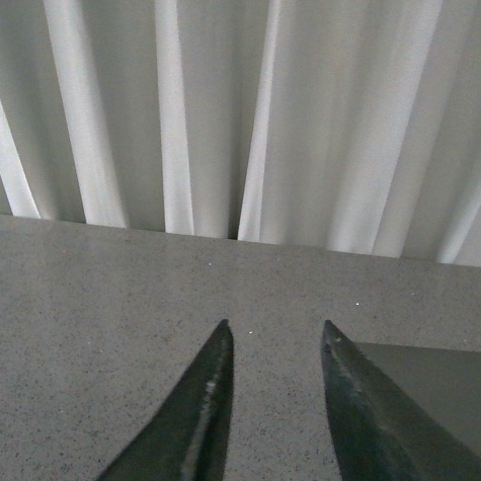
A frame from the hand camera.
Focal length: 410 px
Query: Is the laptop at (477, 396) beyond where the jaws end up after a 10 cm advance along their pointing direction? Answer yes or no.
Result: yes
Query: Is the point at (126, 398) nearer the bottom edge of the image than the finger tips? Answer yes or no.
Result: yes
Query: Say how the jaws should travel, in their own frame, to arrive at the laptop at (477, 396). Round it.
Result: 26 cm to the right, 29 cm down and 22 cm forward
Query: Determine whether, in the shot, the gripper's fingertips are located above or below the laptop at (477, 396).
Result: above
